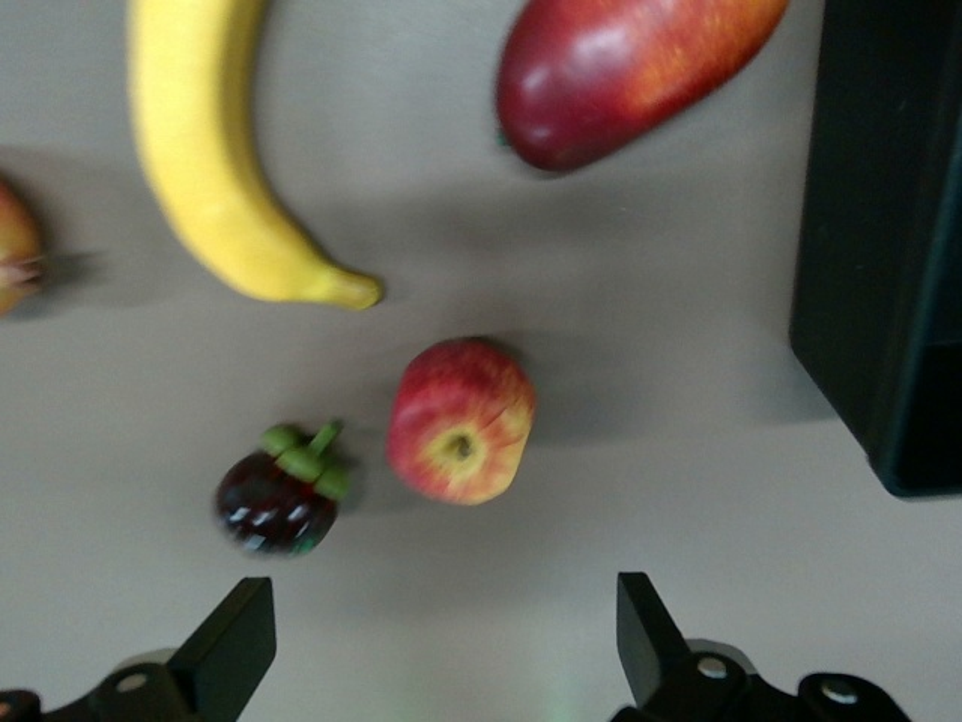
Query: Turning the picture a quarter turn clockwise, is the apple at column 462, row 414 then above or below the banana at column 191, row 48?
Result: Below.
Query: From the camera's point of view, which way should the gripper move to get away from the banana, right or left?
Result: Right.
